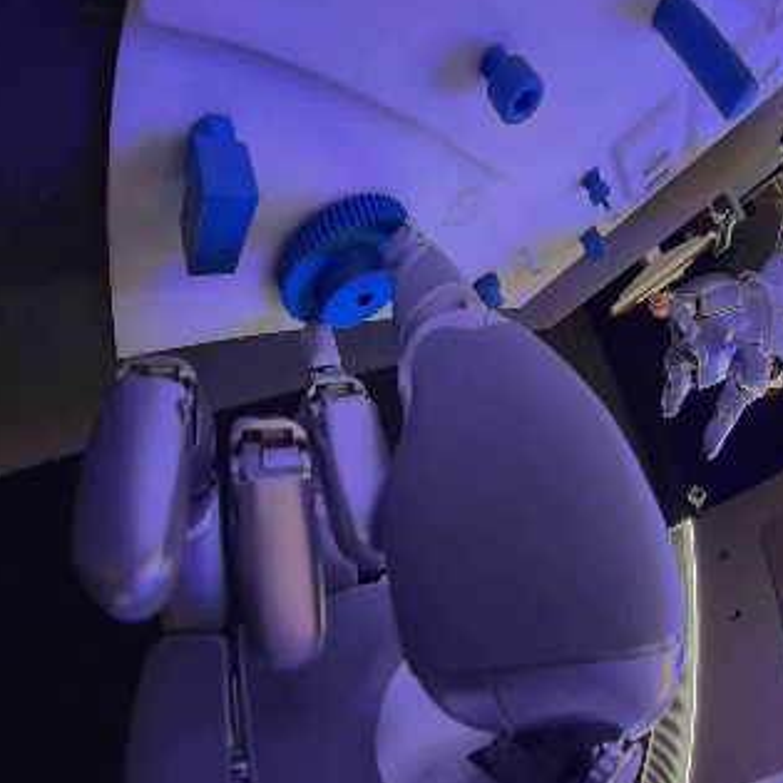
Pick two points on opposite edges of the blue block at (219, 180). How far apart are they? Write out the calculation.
Physical size ≈ 3.2 cm
Opposite edges: (219, 115), (219, 274)
Apparent size = 274 − 115 = 159 px
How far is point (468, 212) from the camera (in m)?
0.161
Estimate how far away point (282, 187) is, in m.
0.094
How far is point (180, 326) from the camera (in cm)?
12.3
